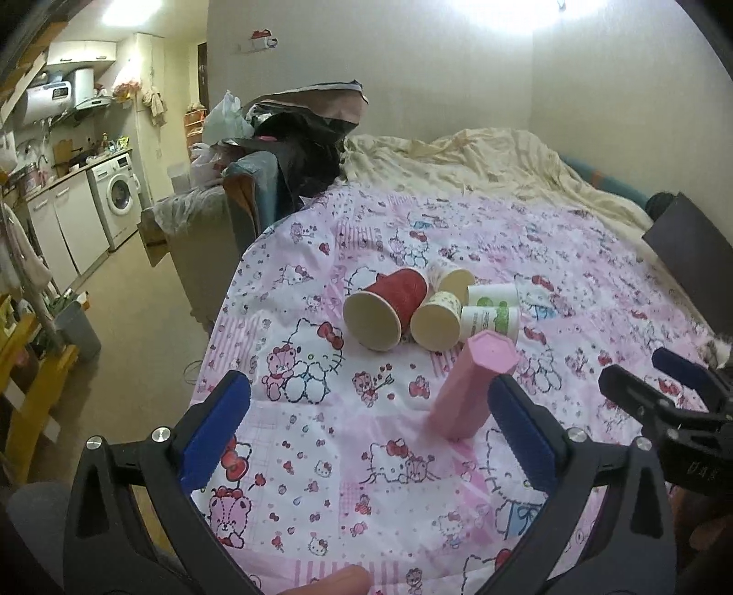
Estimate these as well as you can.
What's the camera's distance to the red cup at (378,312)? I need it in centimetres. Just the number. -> 35.1
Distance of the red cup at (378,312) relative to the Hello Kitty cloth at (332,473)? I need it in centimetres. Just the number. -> 19.8
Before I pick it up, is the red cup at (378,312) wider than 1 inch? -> yes
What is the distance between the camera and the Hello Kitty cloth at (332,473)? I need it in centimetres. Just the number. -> 23.2
